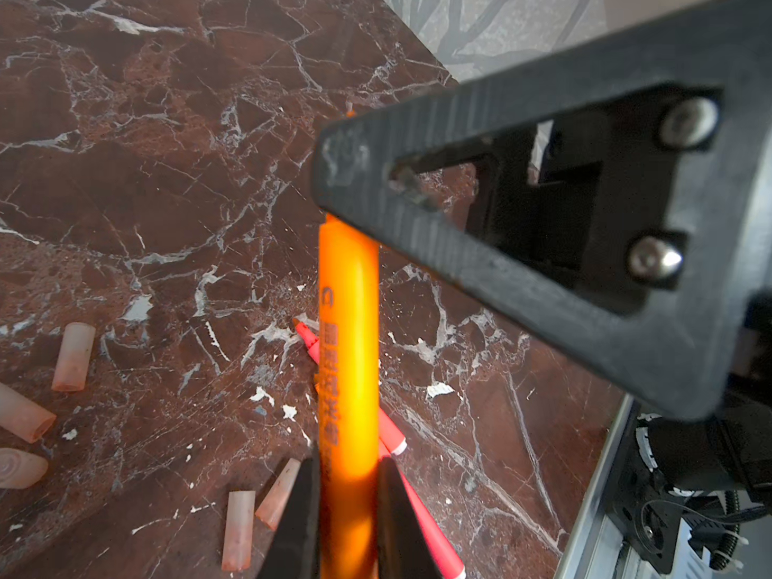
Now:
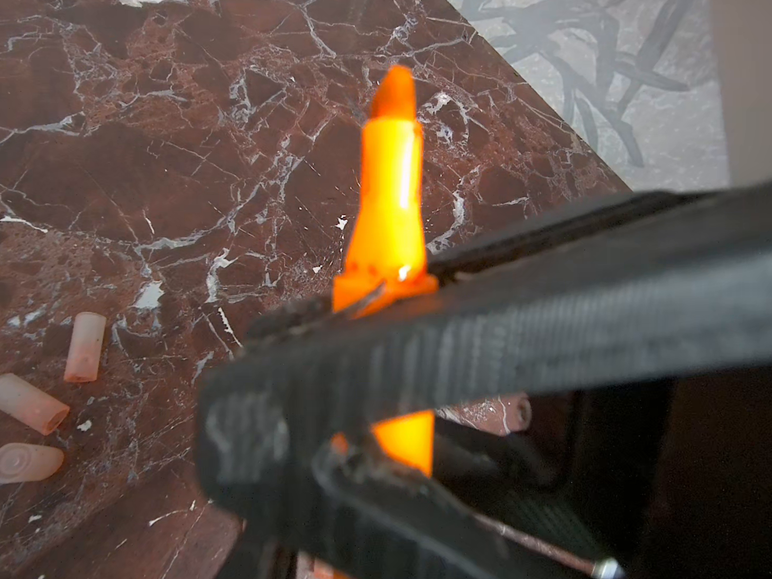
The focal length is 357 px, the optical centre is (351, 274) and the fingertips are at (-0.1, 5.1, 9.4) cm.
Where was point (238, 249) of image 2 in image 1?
[226, 266]
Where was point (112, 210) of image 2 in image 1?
[104, 225]
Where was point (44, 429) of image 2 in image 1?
[30, 437]
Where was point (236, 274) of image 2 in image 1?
[223, 290]
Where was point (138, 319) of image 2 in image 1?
[127, 330]
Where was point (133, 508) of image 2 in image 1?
[116, 517]
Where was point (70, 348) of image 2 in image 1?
[59, 357]
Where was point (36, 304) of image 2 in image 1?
[24, 314]
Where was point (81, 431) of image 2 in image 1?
[66, 440]
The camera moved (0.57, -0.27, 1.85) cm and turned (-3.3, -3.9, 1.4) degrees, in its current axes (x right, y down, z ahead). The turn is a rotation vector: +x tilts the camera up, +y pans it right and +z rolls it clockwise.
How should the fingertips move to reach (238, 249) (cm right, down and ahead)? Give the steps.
In image 1: (226, 266)
Lens distortion: small
Without the rotation = (226, 266) rotated by (3.3, 3.9, -1.4) degrees = (252, 248)
Shift in x = 252 − 238 = 14 px
Pixels from centre = 252 − 351 = -99 px
Depth = (focal length × move right − pixels from centre × move ahead) ÷ shift = (357 × 0.57 − (-99) × 1.85) ÷ 14 = (203.49 − (-183.15)) ÷ 14 = 386.64 ÷ 14 = 27.6 cm
Right of the camera = (x − centre x) × depth ÷ focal length = (238 − 351) × 27.6 ÷ 357 = -8.7 cm
Down from the camera = (y − centre y) × depth ÷ focal length = (249 − 274) × 27.6 ÷ 357 = -1.9 cm
From the fingertips = (right, down, depth) − fingertips = (-8.7, -1.9, 27.6) − (-0.1, 5.1, 9.4) = (-8.6, -7.0, 18.2) cm
If I closed now, would that point be between the fingertips? no
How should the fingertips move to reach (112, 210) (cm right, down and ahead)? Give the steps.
In image 1: (104, 225)
Lens distortion: small
Without the rotation = (104, 225) rotated by (3.3, 3.9, -1.4) degrees = (135, 212)
Shift in x = 135 − 112 = 23 px
Pixels from centre = 135 − 351 = -216 px
Depth = (focal length × move right − pixels from centre × move ahead) ÷ shift = (357 × 0.57 − (-216) × 1.85) ÷ 23 = (203.49 − (-399.6)) ÷ 23 = 603.09 ÷ 23 = 26.2 cm
Right of the camera ≈ -17.6 cm
Down from the camera ≈ -4.4 cm
From the fingertips = (right, down, depth) − fingertips = (-17.6, -4.4, 26.2) − (-0.1, 5.1, 9.4) = (-17.5, -9.5, 16.8) cm
If I closed now, would that point be between the fingertips? no
